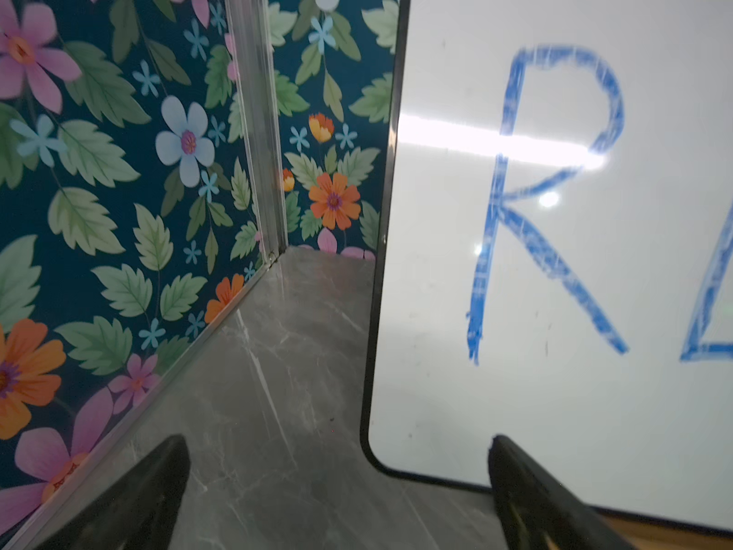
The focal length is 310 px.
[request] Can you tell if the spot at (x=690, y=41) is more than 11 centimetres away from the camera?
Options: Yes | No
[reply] Yes
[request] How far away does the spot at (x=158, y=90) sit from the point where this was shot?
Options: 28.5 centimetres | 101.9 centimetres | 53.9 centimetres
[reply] 28.5 centimetres
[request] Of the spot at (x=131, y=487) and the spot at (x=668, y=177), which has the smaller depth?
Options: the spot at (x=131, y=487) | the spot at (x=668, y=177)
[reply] the spot at (x=131, y=487)
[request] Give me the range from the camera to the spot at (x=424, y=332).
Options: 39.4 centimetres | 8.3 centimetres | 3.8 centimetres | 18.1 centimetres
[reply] 18.1 centimetres
